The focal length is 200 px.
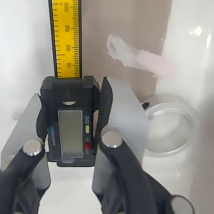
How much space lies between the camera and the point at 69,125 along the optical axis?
0.12 m

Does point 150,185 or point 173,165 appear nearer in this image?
point 150,185

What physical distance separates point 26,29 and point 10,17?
0.01m

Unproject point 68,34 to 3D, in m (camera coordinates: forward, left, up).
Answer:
(0.101, 0.019, 0.037)

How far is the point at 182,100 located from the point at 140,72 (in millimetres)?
41

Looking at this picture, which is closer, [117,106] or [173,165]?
[117,106]

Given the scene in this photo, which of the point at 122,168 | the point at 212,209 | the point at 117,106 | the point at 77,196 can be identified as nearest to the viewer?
the point at 122,168

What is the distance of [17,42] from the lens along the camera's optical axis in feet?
0.40

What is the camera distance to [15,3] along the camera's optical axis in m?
0.11

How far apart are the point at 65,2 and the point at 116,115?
61mm

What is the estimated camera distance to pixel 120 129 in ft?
0.32

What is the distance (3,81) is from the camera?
0.13 meters

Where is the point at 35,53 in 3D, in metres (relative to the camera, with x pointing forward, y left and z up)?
(0.126, 0.047, 0.036)

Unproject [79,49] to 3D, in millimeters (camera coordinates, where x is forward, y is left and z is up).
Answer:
(105, 14, 31)

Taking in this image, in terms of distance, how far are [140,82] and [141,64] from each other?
13 millimetres

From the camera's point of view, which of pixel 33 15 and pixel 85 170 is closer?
pixel 33 15

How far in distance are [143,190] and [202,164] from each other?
5.08 inches

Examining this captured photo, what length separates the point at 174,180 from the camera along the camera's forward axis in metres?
0.20

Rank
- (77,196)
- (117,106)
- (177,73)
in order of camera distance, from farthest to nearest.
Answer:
(77,196) > (177,73) > (117,106)

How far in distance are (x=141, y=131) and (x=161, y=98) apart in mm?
63

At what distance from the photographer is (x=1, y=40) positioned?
4.68 inches

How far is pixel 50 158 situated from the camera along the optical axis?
128 mm

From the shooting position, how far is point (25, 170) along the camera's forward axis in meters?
0.07
